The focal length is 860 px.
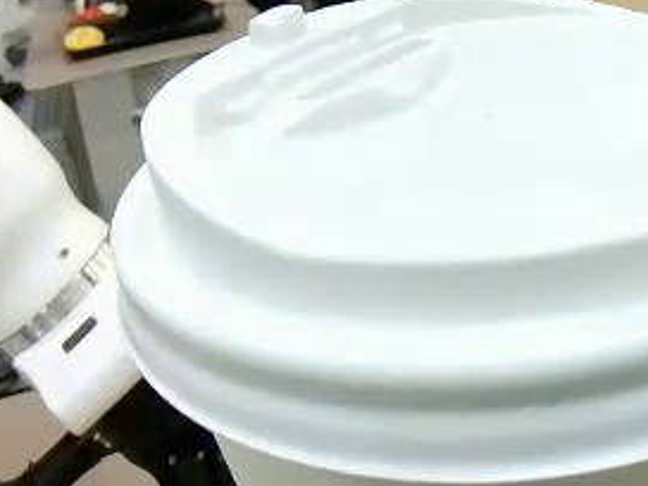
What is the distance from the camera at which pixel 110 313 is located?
0.394m

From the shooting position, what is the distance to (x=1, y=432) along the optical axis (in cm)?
80.0

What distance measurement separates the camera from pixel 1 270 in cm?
39.3

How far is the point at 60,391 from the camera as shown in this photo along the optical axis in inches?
14.82

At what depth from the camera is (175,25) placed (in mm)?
2014

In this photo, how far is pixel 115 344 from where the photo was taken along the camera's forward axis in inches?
14.91

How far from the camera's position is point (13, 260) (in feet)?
1.292

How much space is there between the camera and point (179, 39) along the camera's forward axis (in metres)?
1.971
